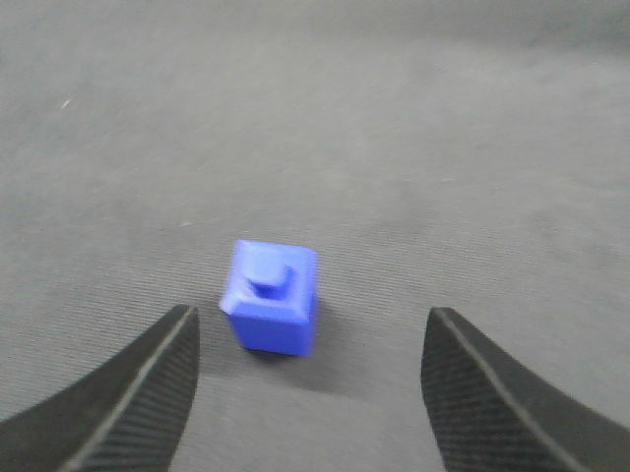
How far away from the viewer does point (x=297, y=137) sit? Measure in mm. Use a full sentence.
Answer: Point (x=297, y=137) lies at roughly 427 millimeters from the camera.
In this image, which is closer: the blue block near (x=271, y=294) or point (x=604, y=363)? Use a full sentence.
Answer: Depth-wise, of the blue block near (x=271, y=294) and point (x=604, y=363), the nearer is the blue block near (x=271, y=294).
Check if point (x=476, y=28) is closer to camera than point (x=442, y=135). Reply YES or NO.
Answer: NO
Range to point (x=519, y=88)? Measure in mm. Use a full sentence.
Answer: The range from the camera to point (x=519, y=88) is 456 millimeters.
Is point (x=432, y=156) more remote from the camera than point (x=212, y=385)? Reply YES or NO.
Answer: YES
